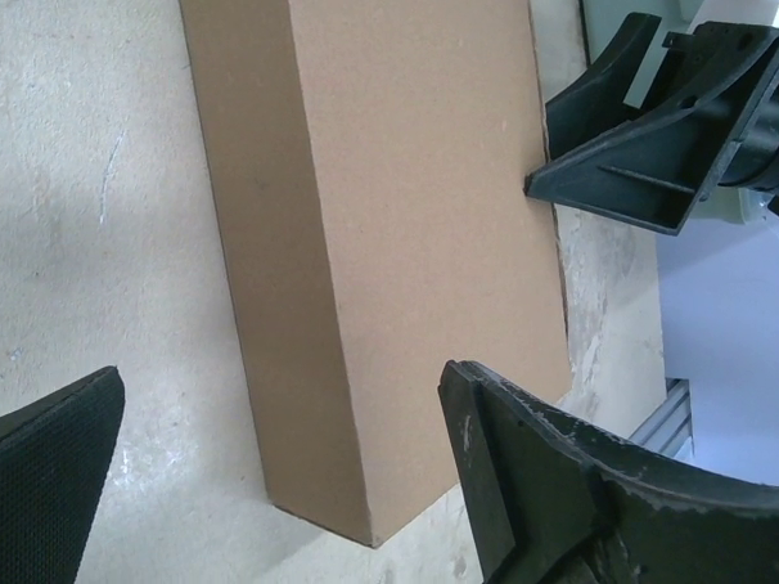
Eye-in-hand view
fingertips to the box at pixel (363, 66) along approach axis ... 0.114 metres
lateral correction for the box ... Right
